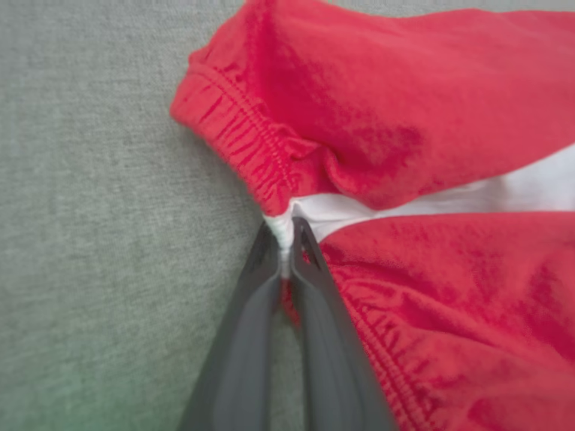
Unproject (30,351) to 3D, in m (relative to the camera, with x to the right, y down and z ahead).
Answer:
(-0.064, 0.034, 0.071)

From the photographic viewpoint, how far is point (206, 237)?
0.297ft

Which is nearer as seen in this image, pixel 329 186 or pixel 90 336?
pixel 90 336

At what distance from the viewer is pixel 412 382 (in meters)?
0.089

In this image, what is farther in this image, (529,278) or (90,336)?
(529,278)

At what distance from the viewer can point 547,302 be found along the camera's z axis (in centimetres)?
11.1

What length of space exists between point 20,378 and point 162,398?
0.112 feet

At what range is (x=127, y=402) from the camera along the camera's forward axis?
73mm

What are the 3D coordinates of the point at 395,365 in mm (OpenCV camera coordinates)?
(33, 46, 90)

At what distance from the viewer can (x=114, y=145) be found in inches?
3.67

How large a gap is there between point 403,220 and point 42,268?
0.376 feet

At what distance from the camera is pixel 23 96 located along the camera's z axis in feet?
0.302

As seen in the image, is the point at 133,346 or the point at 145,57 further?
the point at 145,57

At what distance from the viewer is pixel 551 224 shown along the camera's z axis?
0.120 meters

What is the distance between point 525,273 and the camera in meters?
0.113

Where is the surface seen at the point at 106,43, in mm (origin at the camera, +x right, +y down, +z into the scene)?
(-68, -65, 107)

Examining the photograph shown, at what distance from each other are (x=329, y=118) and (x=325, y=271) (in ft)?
0.169

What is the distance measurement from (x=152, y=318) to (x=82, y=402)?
24 mm

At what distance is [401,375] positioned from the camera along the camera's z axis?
89 mm

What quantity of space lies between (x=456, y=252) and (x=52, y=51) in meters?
0.166

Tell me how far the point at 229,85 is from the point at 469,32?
5.61 inches
